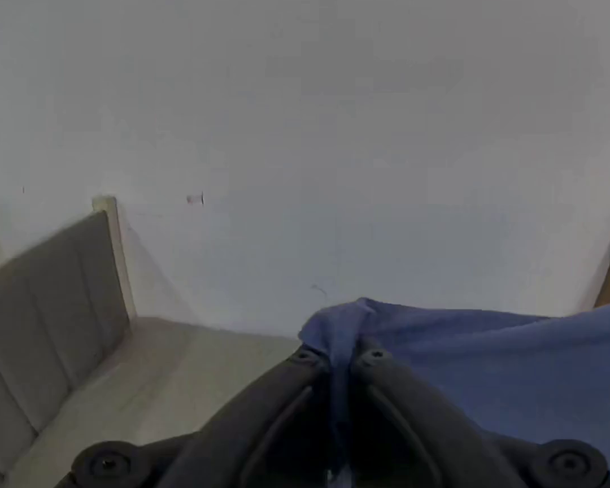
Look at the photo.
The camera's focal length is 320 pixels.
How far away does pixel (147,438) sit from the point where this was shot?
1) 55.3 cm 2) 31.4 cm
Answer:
1
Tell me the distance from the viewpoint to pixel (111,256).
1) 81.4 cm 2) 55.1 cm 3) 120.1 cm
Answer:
1
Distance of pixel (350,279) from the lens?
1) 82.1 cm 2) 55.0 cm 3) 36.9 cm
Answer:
1
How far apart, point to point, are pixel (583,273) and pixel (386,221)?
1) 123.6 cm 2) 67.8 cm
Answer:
2
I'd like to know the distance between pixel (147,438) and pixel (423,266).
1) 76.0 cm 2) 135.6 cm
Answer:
1
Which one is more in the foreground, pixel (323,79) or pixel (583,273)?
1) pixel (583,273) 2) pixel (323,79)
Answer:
2
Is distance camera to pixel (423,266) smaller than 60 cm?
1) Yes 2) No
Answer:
2
